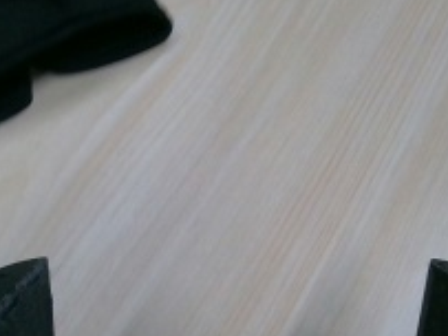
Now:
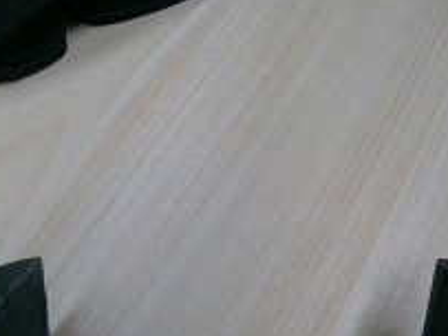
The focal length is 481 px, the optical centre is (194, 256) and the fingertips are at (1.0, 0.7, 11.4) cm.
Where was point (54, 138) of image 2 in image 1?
[17, 190]
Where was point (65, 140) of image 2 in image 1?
[27, 192]
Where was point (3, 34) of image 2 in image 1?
out of view
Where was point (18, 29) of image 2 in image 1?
out of view
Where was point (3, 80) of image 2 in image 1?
out of view
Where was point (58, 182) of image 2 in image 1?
[20, 234]
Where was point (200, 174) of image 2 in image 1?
[160, 215]
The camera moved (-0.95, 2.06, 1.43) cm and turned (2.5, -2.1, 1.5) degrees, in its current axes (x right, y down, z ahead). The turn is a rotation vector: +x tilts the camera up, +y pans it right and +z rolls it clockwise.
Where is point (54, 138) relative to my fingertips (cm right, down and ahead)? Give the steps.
Same point in image 1: (17, 190)
Lens distortion: small
Without the rotation = (17, 190) rotated by (-2.5, 2.1, -1.5) degrees = (36, 216)
Parallax in y = 216 − 138 = 78 px
Pixels from centre = 216 − 256 = -40 px
Depth = (focal length × move down − pixels from centre × move ahead) ÷ parallax = (481 × 2.06 − (-40) × 1.43) ÷ 78 = (990.86 − (-57.2)) ÷ 78 = 1048.06 ÷ 78 = 13.4 cm
Right of the camera = (x − centre x) × depth ÷ focal length = (54 − 194) × 13.4 ÷ 481 = -3.9 cm
Down from the camera = (y − centre y) × depth ÷ focal length = (138 − 256) × 13.4 ÷ 481 = -3.3 cm
From the fingertips = (right, down, depth) − fingertips = (-3.9, -3.3, 13.4) − (1.0, 0.7, 11.4) = (-4.9, -4.0, 2.0) cm
Would closing now pinch that exact spot? no
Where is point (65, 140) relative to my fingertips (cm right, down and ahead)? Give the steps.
Same point in image 1: (27, 192)
Lens distortion: small
Without the rotation = (27, 192) rotated by (-2.5, 2.1, -1.5) degrees = (46, 218)
Parallax in y = 218 − 140 = 78 px
Pixels from centre = 218 − 256 = -38 px
Depth = (focal length × move down − pixels from centre × move ahead) ÷ parallax = (481 × 2.06 − (-38) × 1.43) ÷ 78 = (990.86 − (-54.34)) ÷ 78 = 1045.2 ÷ 78 = 13.4 cm
Right of the camera = (x − centre x) × depth ÷ focal length = (65 − 194) × 13.4 ÷ 481 = -3.6 cm
Down from the camera = (y − centre y) × depth ÷ focal length = (140 − 256) × 13.4 ÷ 481 = -3.2 cm
From the fingertips = (right, down, depth) − fingertips = (-3.6, -3.2, 13.4) − (1.0, 0.7, 11.4) = (-4.6, -3.9, 2.0) cm
Would closing now pinch that exact spot? no
